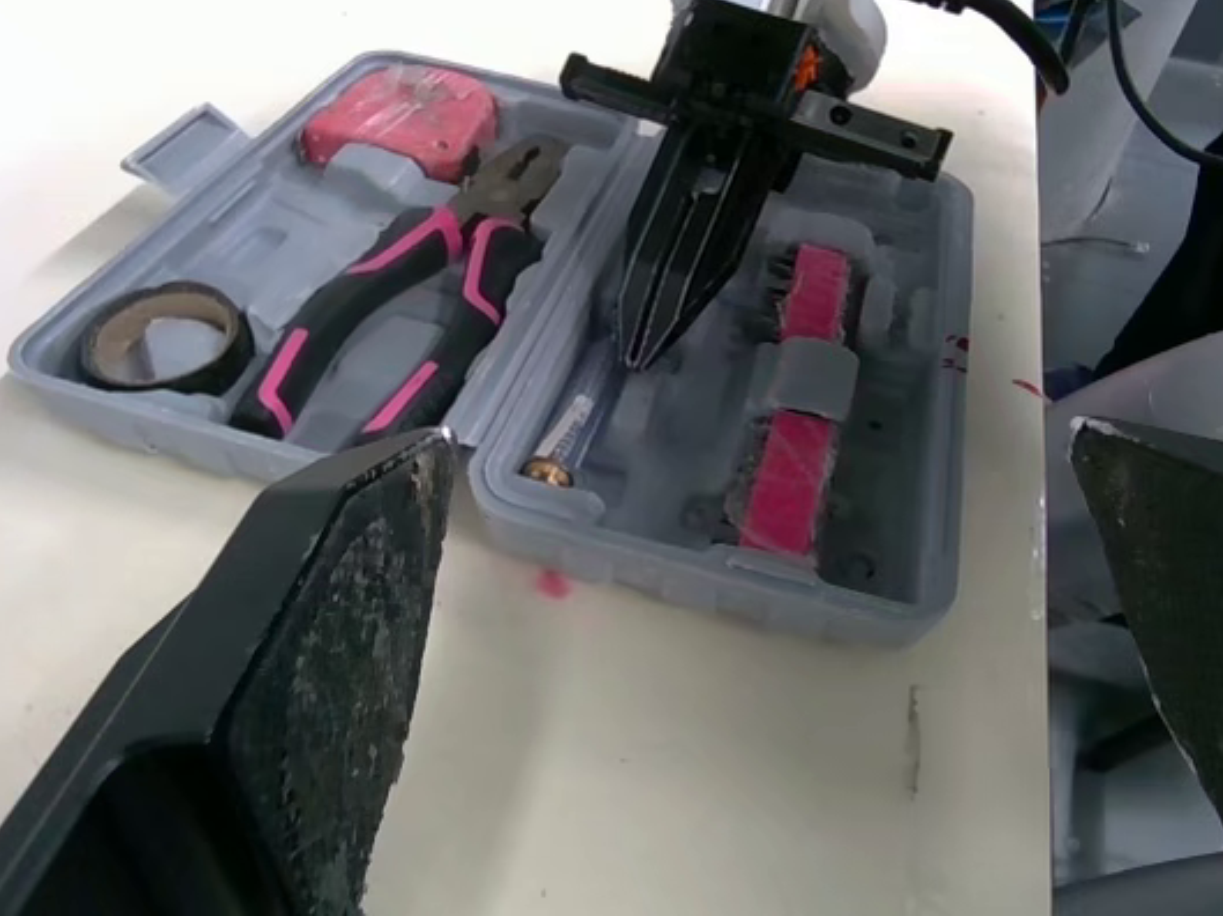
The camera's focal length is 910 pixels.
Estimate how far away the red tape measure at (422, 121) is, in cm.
31.6
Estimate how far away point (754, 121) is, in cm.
23.3
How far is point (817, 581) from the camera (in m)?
0.201
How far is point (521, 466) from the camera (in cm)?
22.1
